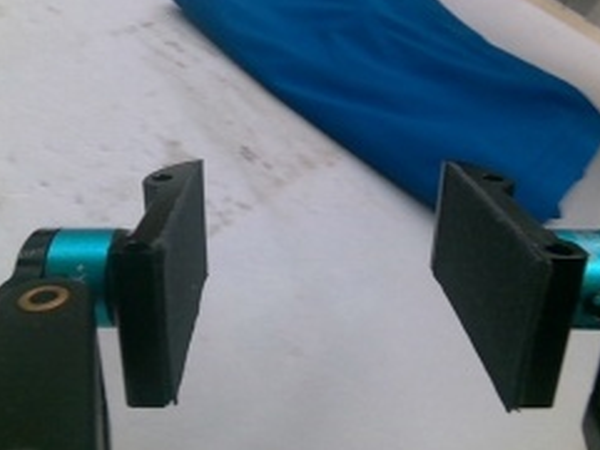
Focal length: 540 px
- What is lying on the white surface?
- A blue cloth
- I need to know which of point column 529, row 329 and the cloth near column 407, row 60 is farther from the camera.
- The cloth near column 407, row 60
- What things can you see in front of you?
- A blue cloth, a white surface and my gripper's fingers
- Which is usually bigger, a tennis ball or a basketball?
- A basketball
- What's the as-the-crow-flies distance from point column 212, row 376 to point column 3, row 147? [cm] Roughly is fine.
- 11 cm
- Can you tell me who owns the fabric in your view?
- I can't tell who owns it from a photo.
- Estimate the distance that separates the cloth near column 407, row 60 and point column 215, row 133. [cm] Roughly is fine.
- 15 cm
